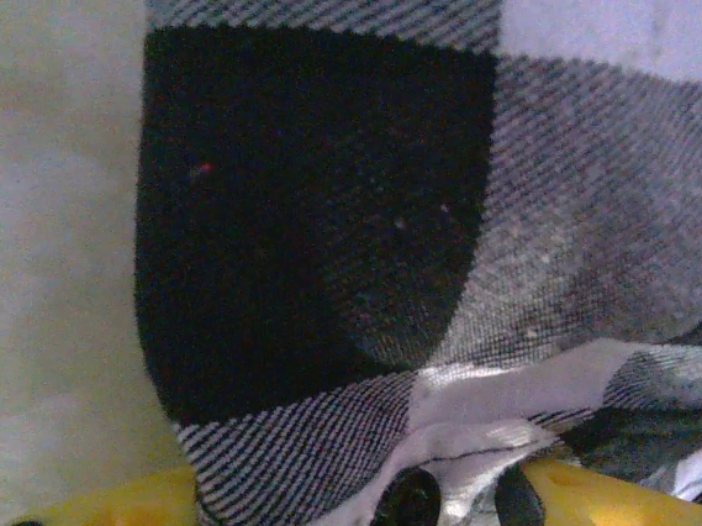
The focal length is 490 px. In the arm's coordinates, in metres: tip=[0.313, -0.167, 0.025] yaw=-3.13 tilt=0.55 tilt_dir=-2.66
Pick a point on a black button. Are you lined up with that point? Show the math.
Black button: pixel (408, 511)
Going straight down, the gripper lands at: (380, 447)
Gap right in the image ≈ -0.007 m, ignoring height (the point only appears right of the landing spot because of the viewpoint)
Gap up in the image ≈ 0.003 m
Image right, in the arm's axes = (cos(yaw), sin(yaw)) = (cos(-3.13), sin(-3.13)) = (-1.000, -0.012)
Image up, in the arm's axes = (-sin(yaw), cos(yaw)) = (0.012, -1.000)
Move = gap right × image right + gap up × image up = -0.007 × (-1.000, -0.012) + 0.003 × (0.012, -1.000) = (0.007, -0.003) m
New position = tip + move = (0.313, -0.167) + (0.007, -0.003) = (0.320, -0.170) m
Length of the move = √(0.007² + (-0.003)²) = 0.008 m
Lined up (within 0.02 m)? 0.008 < 0.02, so yes
